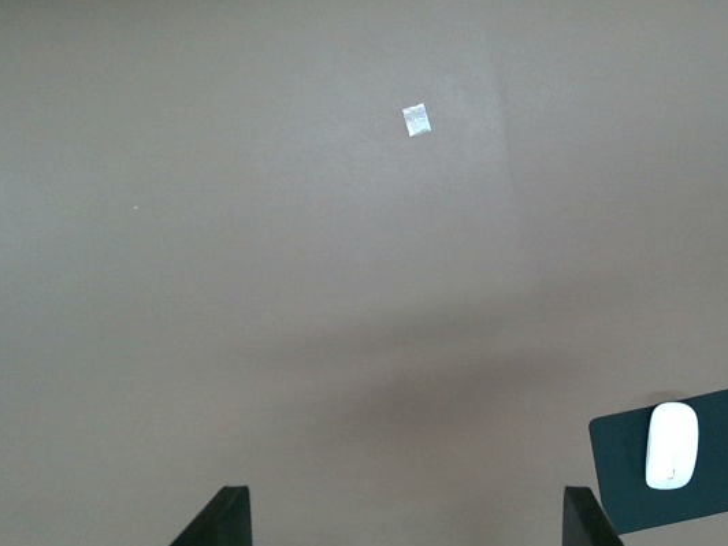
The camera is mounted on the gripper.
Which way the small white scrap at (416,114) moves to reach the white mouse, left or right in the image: right.
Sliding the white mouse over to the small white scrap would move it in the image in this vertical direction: up.
